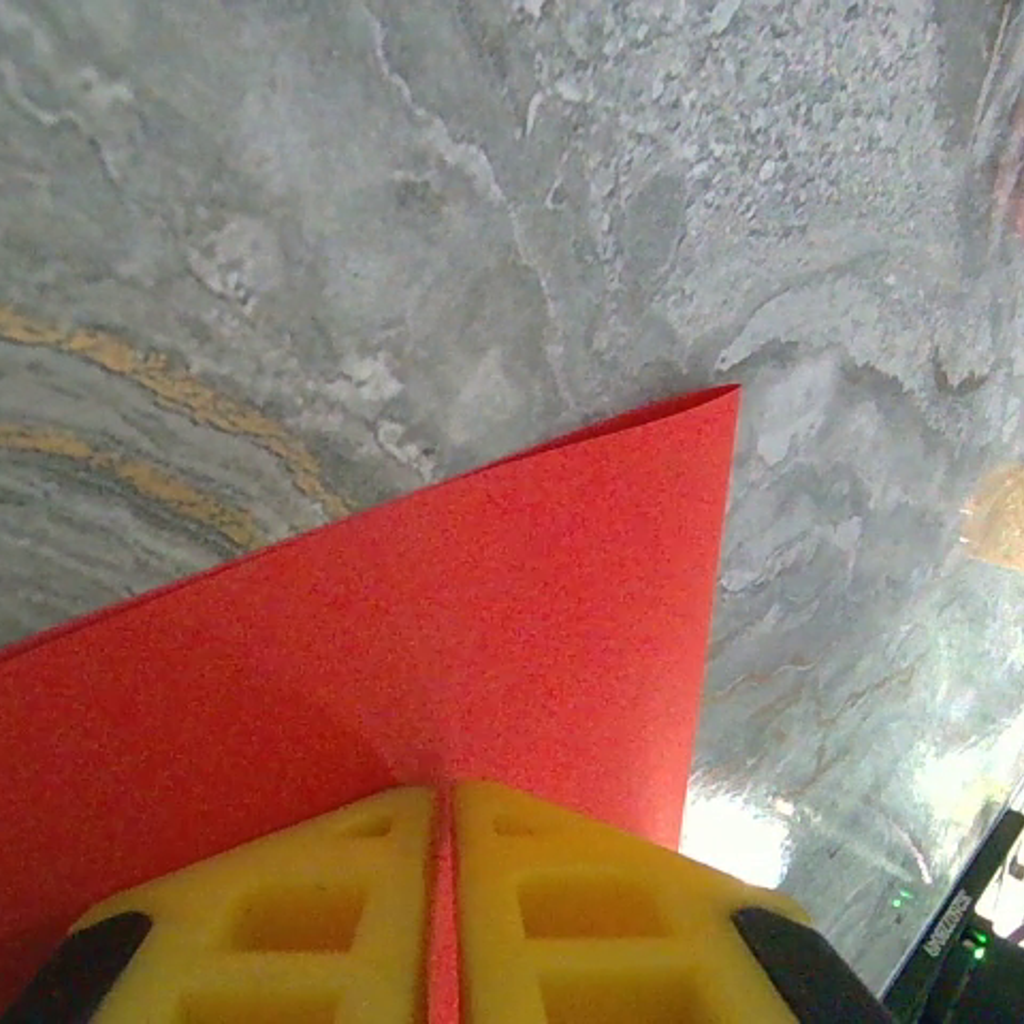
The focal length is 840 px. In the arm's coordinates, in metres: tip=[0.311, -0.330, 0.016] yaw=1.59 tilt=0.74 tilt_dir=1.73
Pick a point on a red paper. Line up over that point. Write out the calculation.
Red paper: at (502, 624)
Where the gripper would land: (427, 821)
Gap right in the image: about 0.008 m
Gap up in the image: about 0.023 m
Image right, in the arm's axes = (cos(yaw), sin(yaw)) = (cos(1.59), sin(1.59)) = (-0.019, 1.000)
Image up, in the arm's axes = (-sin(yaw), cos(yaw)) = (-1.000, -0.019)
Move = gap right * image right + gap up * image up = 0.008 * (-0.019, 1.000) + 0.023 * (-1.000, -0.019) = (-0.023, 0.008) m
Goal = tip + move = (0.311, -0.330) + (-0.023, 0.008) = (0.288, -0.322) m
Length of the move = sqrt((-0.023)^2 + 0.008^2) = 0.024 m
Lined up to begin with (within 0.02 m)? 0.024 >= 0.02, so no
